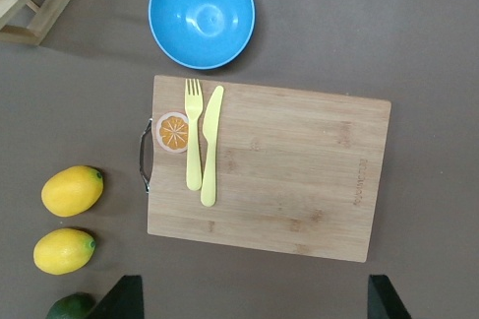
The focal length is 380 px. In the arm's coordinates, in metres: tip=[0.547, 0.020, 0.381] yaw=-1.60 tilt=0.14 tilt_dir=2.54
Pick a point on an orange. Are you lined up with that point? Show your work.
Orange: at (171, 129)
Where the gripper would land: (293, 129)
Error right in the image ≈ -0.171 m
Error up in the image ≈ 0.002 m
Image right, in the arm's axes = (cos(yaw), sin(yaw)) = (cos(-1.60), sin(-1.60)) = (-0.029, -1.000)
Image up, in the arm's axes = (-sin(yaw), cos(yaw)) = (1.000, -0.029)
Move = error right × image right + error up × image up = -0.171 × (-0.029, -1.000) + 0.002 × (1.000, -0.029) = (0.007, 0.171) m
New position = tip + move = (0.547, 0.020) + (0.007, 0.171) = (0.554, 0.191) m
Length of the move = √(0.007² + 0.171²) = 0.171 m
Lined up (within 0.02 m)? 0.171 ≥ 0.02, so no
